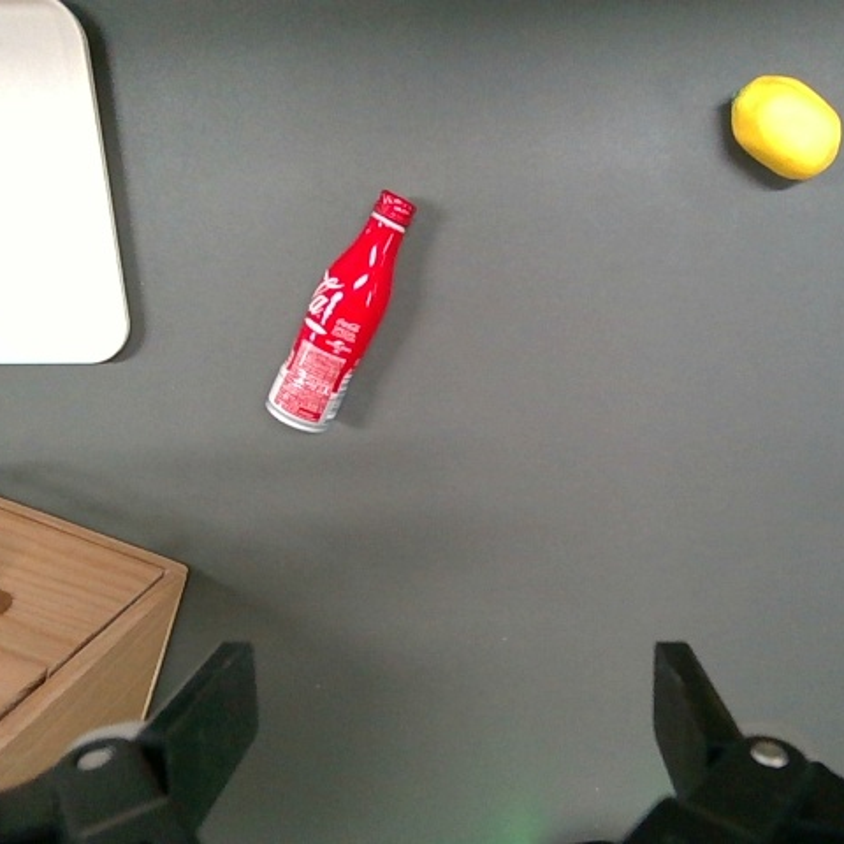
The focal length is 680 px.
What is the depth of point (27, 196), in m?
0.513
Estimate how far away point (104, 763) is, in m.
0.095
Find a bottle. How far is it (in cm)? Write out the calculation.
Pixel: (347, 308)
Edge pixels: (292, 426), (398, 195)
Apparent size = √((398 − 292)² + (426 − 195)²) = 254 px
Actual size ≈ 18.9 cm
Depth = focal length × actual size / apparent size = 680 × 18.9 / 254 = 50.6 cm
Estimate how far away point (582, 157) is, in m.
0.505
